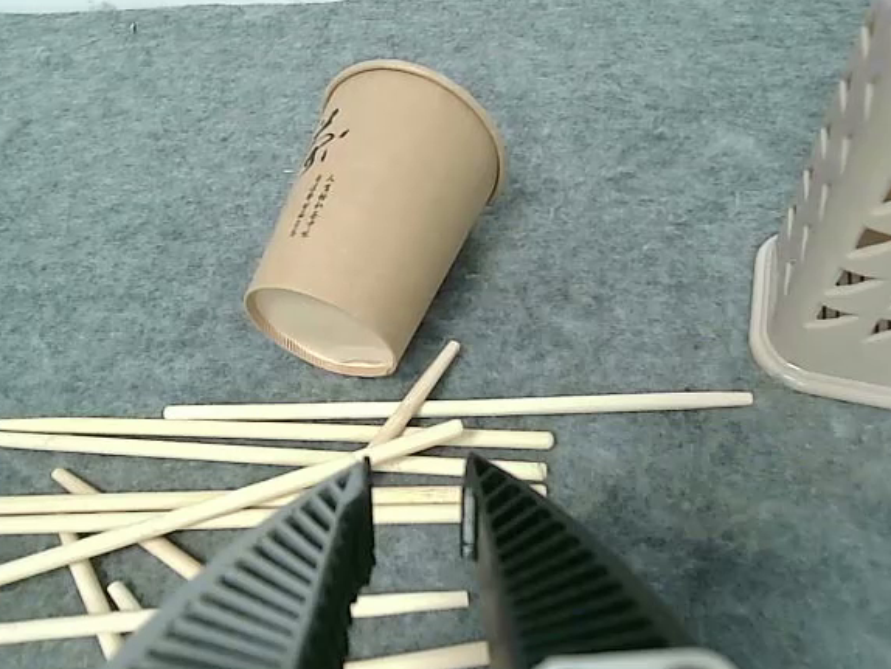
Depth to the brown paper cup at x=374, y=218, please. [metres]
~0.206 metres
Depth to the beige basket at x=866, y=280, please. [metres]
~0.175 metres
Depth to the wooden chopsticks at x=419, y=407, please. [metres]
~0.220 metres
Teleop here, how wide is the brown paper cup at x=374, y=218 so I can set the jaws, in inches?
~2.1 inches
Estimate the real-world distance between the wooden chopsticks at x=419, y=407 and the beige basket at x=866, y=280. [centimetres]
~12.7 centimetres
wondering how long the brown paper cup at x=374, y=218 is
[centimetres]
~10.0 centimetres
